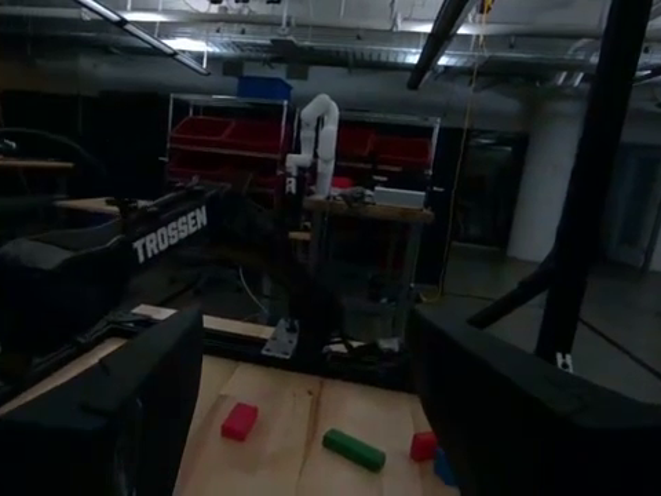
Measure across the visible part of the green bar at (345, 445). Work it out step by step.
Real size ≈ 7.9 cm
Edges: (323, 435), (384, 464)
Size in the image = √((384 - 323)² + (464 - 435)²) = 68 px
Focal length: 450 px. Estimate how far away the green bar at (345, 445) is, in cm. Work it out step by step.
Distance from the camera = focal length × real size / size in the image = 450 × 7.9 / 68 = 52.3 cm
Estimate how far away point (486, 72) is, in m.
4.830
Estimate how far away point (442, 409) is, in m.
0.092
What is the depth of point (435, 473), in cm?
52.7
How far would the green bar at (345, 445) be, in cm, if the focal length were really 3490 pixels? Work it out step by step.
Distance from the camera = focal length × real size / size in the image = 3490 × 7.9 / 68 = 405.5 cm
